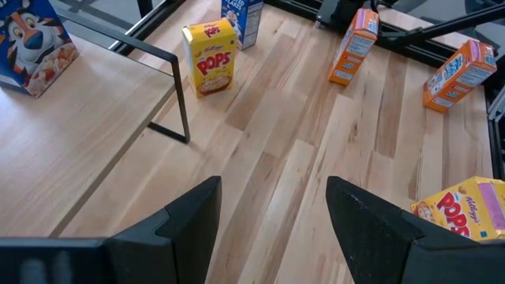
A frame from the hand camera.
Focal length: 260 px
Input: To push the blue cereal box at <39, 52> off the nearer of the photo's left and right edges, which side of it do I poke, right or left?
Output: right
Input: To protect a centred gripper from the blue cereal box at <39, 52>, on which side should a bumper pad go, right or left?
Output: left
